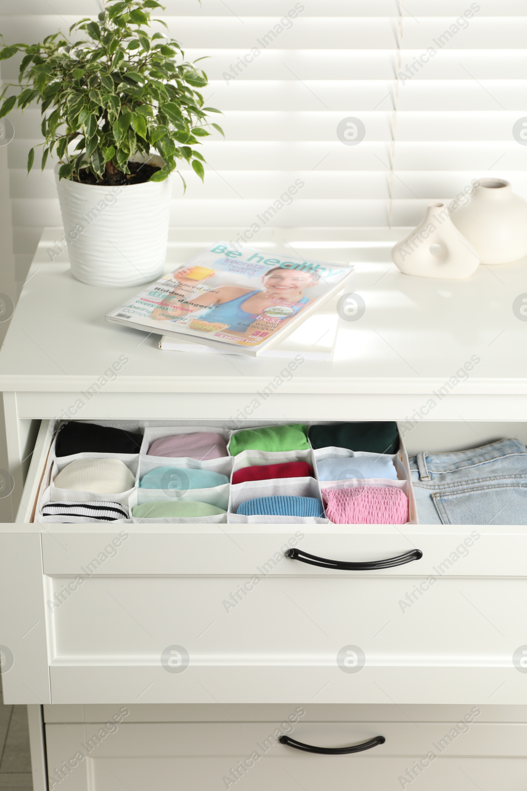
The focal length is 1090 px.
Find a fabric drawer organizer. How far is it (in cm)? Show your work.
Location: (212, 493)
Endpoints: (41, 490), (407, 475)
Size in pixels = √((407 - 41)² + (490 - 475)²) = 366 px
True size ≈ 36.9 cm
Depth = focal length · true size / size in pixels = 1090 · 36.9 / 366 = 109.9 cm
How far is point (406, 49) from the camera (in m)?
1.325
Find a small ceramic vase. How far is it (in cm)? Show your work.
Location: (436, 248)
Endpoints: (397, 242), (479, 258)
Size in pixels = √((479 - 397)² + (258 - 242)²) = 84 px
True size ≈ 9.4 cm
Depth = focal length · true size / size in pixels = 1090 · 9.4 / 84 = 122.0 cm
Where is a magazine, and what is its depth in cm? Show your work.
Location: (234, 297)
Endpoints: (106, 318), (350, 273)
Size in pixels = √((350 - 106)² + (318 - 273)²) = 248 px
True size ≈ 26.2 cm
Depth = focal length · true size / size in pixels = 1090 · 26.2 / 248 = 115.2 cm
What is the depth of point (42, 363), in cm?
106.4
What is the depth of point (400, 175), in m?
1.391
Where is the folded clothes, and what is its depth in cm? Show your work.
Location: (175, 509)
Endpoints: (132, 510), (225, 511)
Size in pixels = √((225 - 132)² + (511 - 510)²) = 93 px
True size ≈ 9.1 cm
Depth = focal length · true size / size in pixels = 1090 · 9.1 / 93 = 106.7 cm
